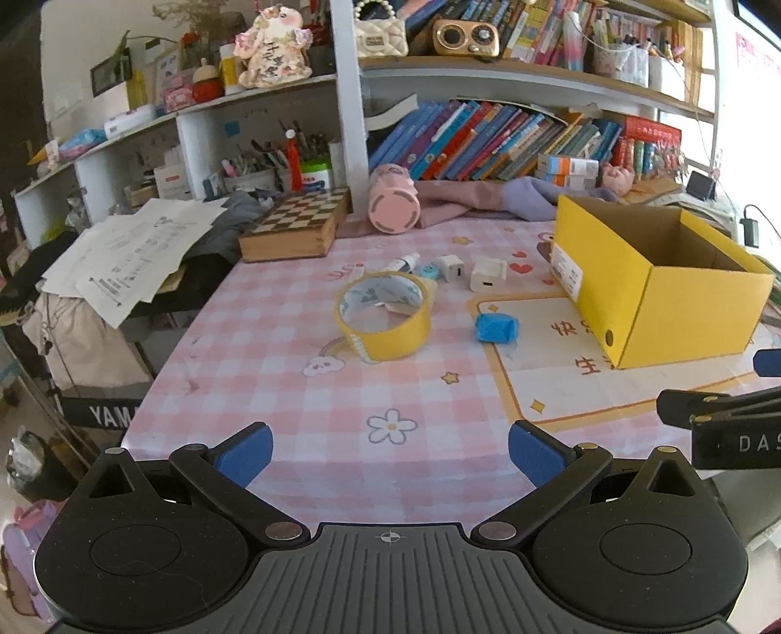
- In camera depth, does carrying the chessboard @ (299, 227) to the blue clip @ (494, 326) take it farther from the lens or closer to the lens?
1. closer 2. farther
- 1
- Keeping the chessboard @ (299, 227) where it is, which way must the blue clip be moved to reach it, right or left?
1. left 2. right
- 1
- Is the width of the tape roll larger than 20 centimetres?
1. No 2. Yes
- 1
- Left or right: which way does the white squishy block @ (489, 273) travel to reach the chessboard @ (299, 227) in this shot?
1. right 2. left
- 2
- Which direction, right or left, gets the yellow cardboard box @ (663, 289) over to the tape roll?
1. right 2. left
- 2
